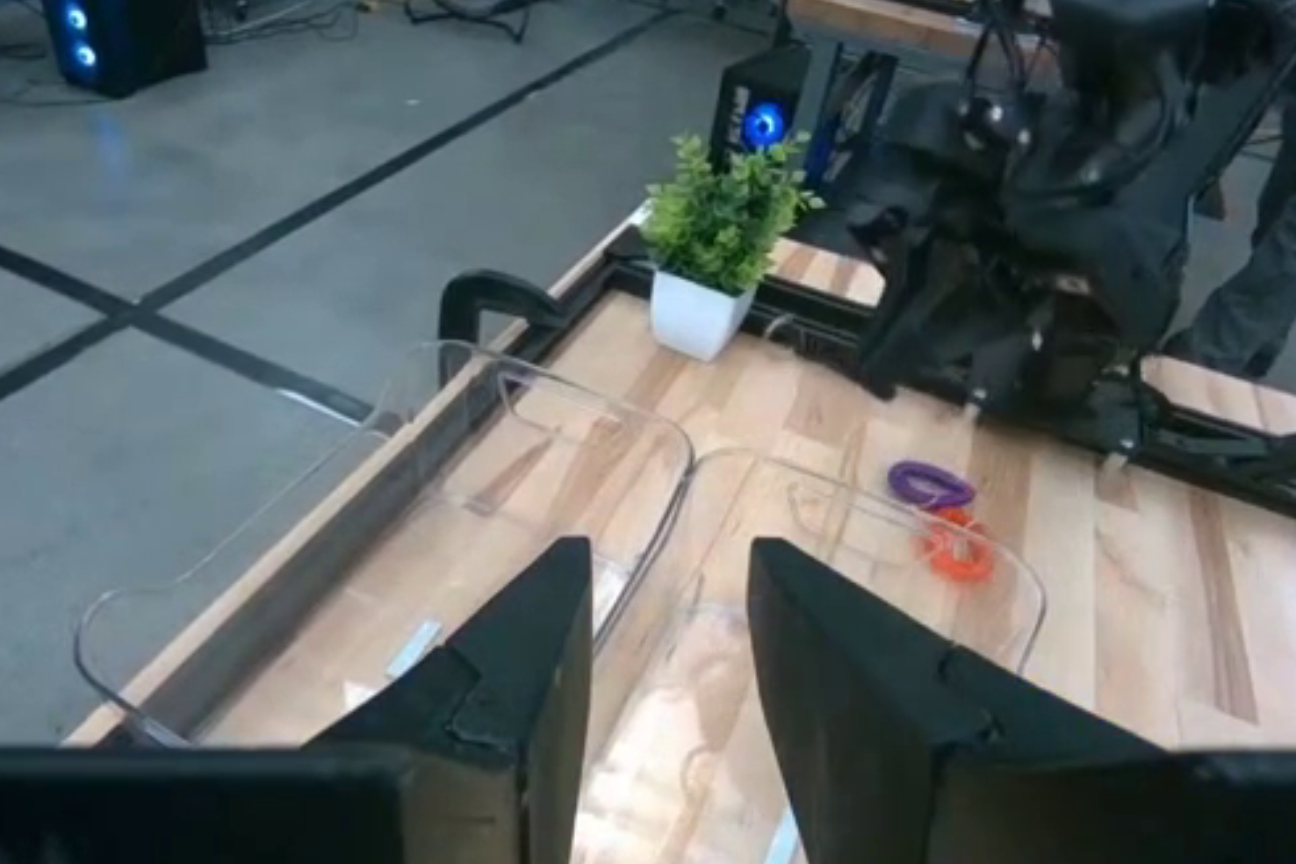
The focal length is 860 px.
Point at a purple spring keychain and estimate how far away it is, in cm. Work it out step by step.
Pixel: (928, 488)
Endpoints: (887, 473), (970, 500)
Size in pixels = sqrt((970 - 887)^2 + (500 - 473)^2) = 87 px
Physical size: about 5.7 cm
Depth = focal length * physical size / size in pixels = 860 * 5.7 / 87 = 56.3 cm
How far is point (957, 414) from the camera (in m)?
0.659
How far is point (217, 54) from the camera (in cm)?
358.5
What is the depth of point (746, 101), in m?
2.441
